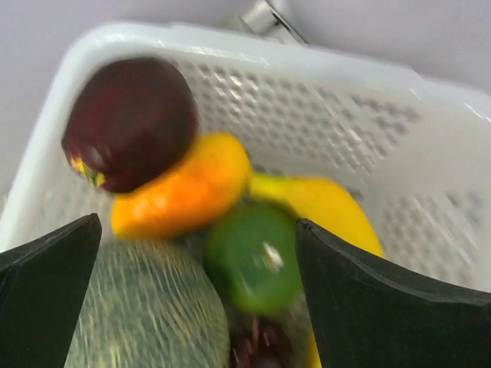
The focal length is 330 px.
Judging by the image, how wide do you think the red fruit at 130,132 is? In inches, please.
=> 2.7
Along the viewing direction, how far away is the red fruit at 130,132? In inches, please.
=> 7.1
